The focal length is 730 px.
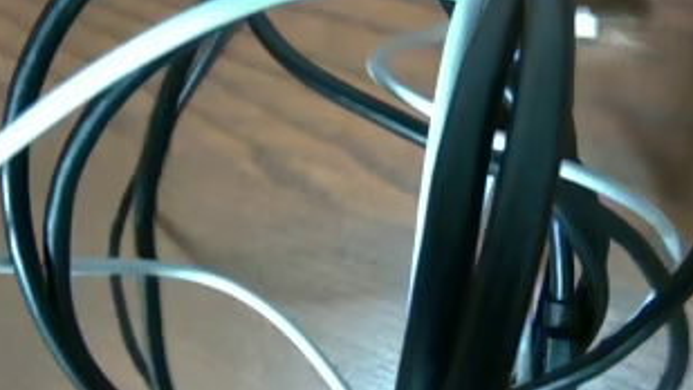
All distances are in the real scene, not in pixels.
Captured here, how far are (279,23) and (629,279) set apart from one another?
152 millimetres

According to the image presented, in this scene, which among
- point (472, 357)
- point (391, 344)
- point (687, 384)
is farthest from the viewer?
point (391, 344)

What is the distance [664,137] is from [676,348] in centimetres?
6.1

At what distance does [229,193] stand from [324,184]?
44mm

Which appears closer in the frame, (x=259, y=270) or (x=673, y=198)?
(x=673, y=198)

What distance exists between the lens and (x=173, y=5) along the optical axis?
29.9cm

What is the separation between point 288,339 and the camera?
277 millimetres

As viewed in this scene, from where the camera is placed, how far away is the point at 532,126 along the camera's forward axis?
0.068m

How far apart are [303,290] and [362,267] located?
27mm

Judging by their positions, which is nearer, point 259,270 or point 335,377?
point 335,377

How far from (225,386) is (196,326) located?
2.8cm

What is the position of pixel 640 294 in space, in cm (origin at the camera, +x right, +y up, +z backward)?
(8.5, -2.9, -20.6)

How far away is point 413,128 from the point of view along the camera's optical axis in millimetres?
239

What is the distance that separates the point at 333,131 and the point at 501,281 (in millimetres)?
203

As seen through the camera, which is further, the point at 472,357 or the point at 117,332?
the point at 117,332

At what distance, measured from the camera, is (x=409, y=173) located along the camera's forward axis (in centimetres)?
24.9

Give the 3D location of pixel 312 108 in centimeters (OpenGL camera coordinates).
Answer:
(-1.2, 3.0, -26.8)

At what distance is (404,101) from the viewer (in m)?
0.248

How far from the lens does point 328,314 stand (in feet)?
0.877

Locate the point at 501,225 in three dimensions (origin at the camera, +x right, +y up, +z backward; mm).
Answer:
(14, -3, -65)

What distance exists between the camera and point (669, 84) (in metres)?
0.207

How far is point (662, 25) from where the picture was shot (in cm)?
20.8

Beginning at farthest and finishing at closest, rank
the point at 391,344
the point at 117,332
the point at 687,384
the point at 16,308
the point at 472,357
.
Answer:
the point at 16,308
the point at 117,332
the point at 391,344
the point at 687,384
the point at 472,357
